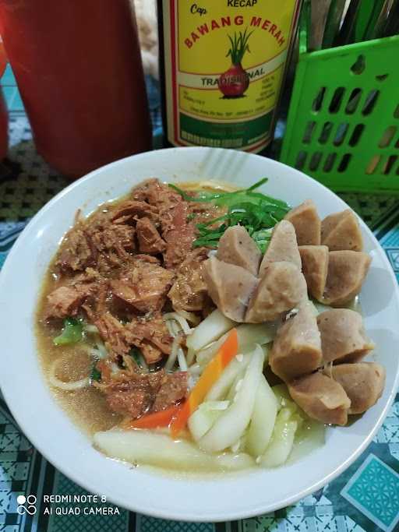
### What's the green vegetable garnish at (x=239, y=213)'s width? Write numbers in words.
four centimetres

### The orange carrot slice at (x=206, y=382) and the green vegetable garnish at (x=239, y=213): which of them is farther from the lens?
the green vegetable garnish

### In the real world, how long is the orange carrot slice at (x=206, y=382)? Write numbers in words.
six centimetres

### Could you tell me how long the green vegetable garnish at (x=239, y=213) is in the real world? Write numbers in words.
seven centimetres

